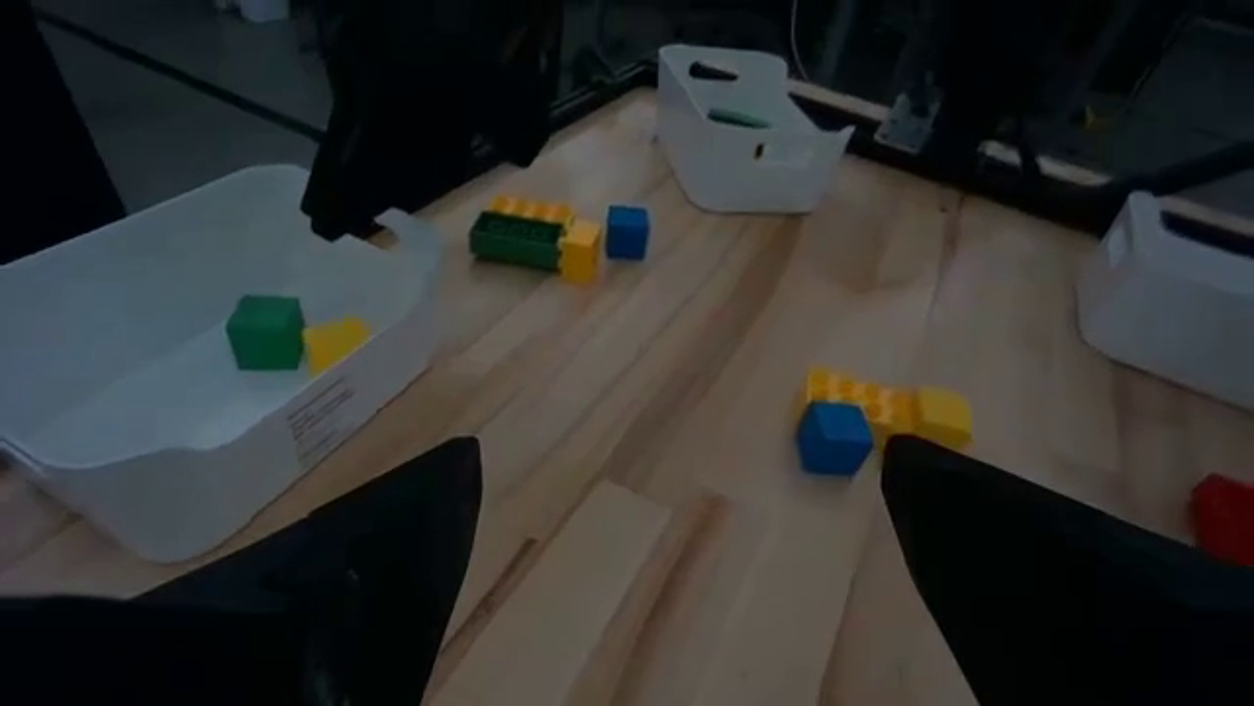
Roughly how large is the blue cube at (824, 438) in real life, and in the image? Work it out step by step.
True size: about 4.0 cm
Edges: (798, 436), (872, 442)
Apparent size = sqrt((872 - 798)^2 + (442 - 436)^2) = 74 px
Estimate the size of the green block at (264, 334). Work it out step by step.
True size: about 4.0 cm
Edges: (264, 297), (264, 369)
Apparent size = 369 - 297 = 72 px
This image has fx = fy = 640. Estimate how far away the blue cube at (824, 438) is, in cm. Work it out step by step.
Distance = focal length * true size / apparent size = 640 * 4.0 / 74 = 34.6 cm
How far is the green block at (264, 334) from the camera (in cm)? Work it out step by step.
Distance = focal length * true size / apparent size = 640 * 4.0 / 72 = 35.6 cm
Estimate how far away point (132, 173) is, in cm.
196.0
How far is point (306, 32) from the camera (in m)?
2.93
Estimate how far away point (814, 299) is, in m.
0.49
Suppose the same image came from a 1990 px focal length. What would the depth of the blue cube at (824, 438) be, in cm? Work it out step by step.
Distance = focal length * true size / apparent size = 1990 * 4.0 / 74 = 107.6 cm
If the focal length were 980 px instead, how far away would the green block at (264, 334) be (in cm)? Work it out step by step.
Distance = focal length * true size / apparent size = 980 * 4.0 / 72 = 54.4 cm
